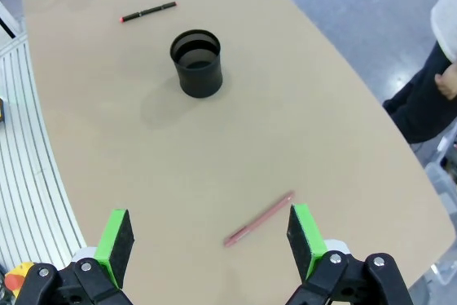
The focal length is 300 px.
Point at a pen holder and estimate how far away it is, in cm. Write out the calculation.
Pixel: (195, 50)
Edges: (194, 30), (198, 97)
Size in pixels = sqrt((198 - 194)^2 + (97 - 30)^2) = 67 px
Real size: about 12.0 cm
Distance from the camera = focal length * real size / size in pixels = 300 * 12.0 / 67 = 53.7 cm
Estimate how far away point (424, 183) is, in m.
0.444
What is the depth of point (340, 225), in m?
0.440
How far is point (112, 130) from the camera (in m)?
0.538
